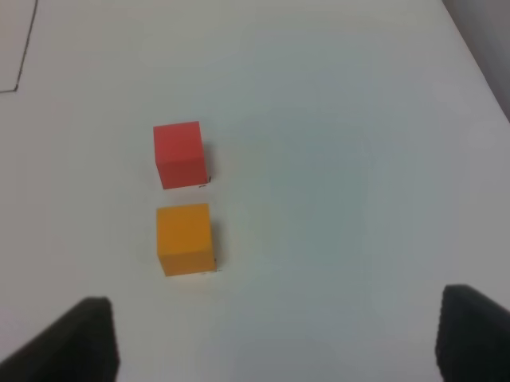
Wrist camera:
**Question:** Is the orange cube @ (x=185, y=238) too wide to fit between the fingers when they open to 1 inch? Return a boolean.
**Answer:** true

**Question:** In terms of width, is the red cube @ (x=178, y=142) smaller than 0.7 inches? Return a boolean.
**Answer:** false

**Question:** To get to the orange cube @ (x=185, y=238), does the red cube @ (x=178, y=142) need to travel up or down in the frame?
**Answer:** down

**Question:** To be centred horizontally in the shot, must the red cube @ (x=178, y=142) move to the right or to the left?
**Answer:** right

